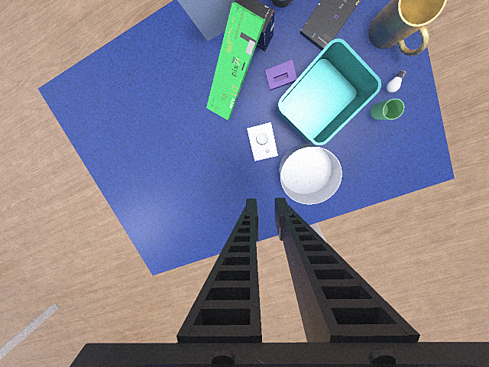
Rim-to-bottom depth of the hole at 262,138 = 3.0 cm
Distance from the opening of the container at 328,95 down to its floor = 9.3 cm
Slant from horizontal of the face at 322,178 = 1 deg
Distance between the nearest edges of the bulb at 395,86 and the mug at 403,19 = 2.7 cm
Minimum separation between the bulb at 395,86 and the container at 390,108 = 2.0 cm
